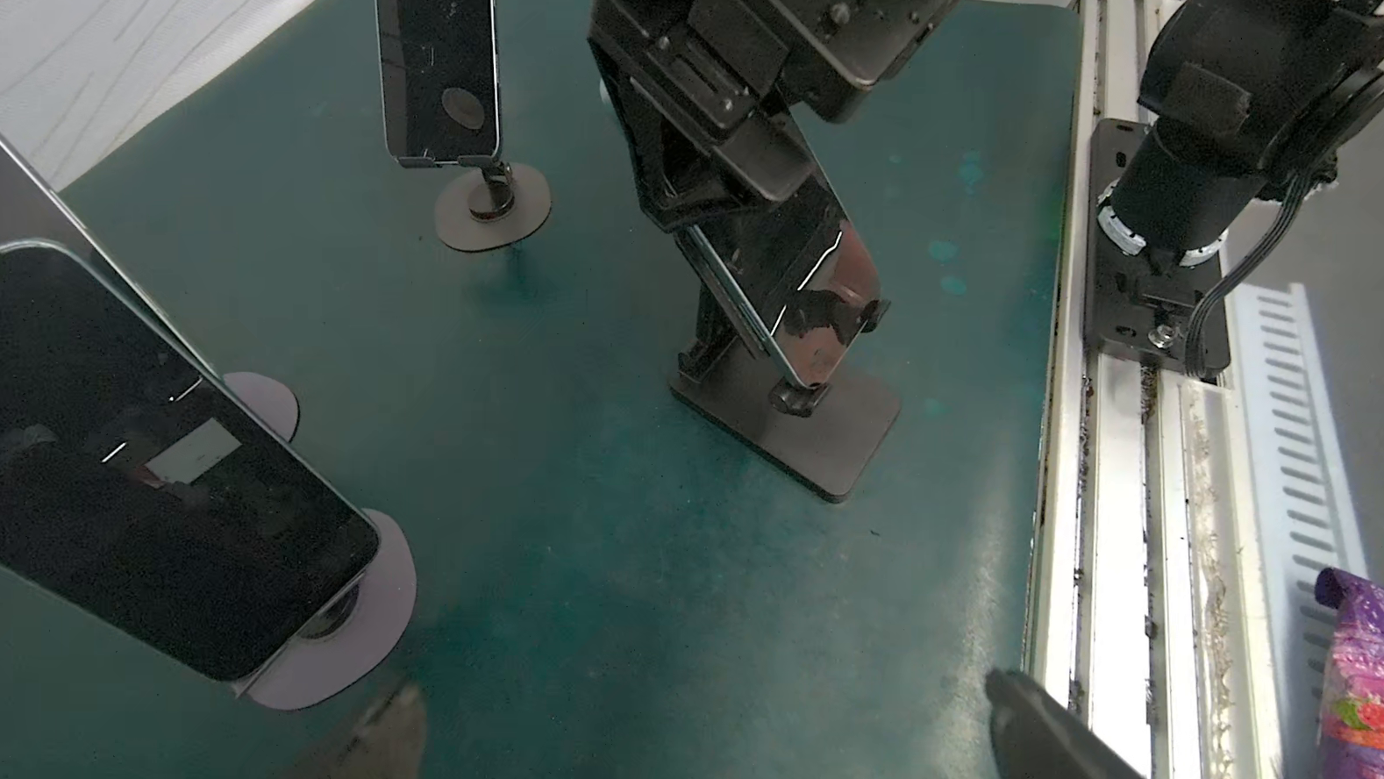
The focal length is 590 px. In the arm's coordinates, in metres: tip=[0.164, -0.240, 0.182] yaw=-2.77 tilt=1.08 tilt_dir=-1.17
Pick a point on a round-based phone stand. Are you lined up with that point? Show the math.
Round-based phone stand: at (338, 649)
Spot straight below the gripper: (727, 772)
Error right in the picture ≈ -0.176 m
Error up in the picture ≈ 0.045 m
Picture right, in the arm's axes = (cos(yaw), sin(yaw)) = (cos(-2.77), sin(-2.77)) = (-0.932, -0.363)
Picture up, in the arm's axes = (-sin(yaw), cos(yaw)) = (0.363, -0.932)
Move = error right × picture right + error up × picture up = -0.176 × (-0.932, -0.363) + 0.045 × (0.363, -0.932) = (0.180, 0.022) m
New position = tip + move = (0.164, -0.240) + (0.180, 0.022) = (0.344, -0.218) m
Distance to move = √(0.180² + 0.022²) = 0.181 m
Lined up (within 0.02 m)? 0.181 ≥ 0.02, so no
